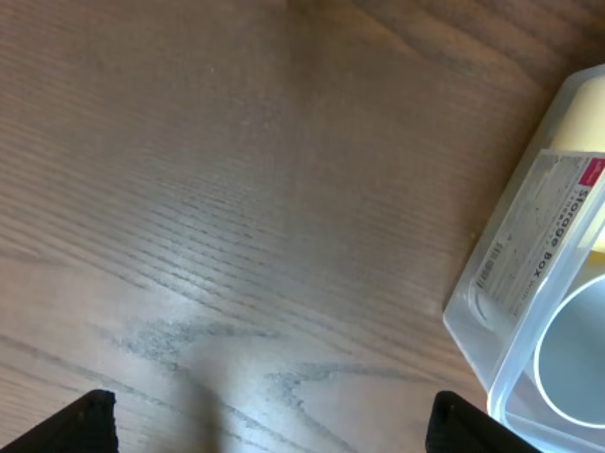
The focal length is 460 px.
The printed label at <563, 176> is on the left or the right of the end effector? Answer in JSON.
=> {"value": "right"}
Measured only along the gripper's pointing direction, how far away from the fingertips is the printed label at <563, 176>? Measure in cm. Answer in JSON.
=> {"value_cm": 13.2}
